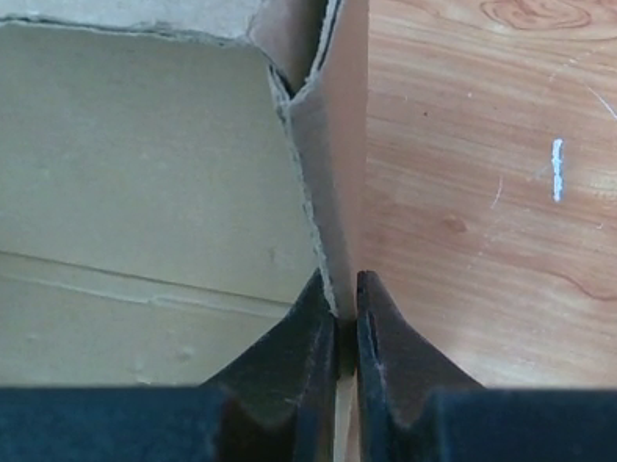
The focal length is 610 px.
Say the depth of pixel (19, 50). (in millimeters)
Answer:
163 mm
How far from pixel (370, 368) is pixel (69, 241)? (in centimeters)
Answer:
18.6 cm
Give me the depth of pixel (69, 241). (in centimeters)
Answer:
24.5 cm
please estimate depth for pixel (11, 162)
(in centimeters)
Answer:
20.8 cm
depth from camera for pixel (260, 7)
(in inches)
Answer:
2.9 in
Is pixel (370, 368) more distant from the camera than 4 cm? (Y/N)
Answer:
Y
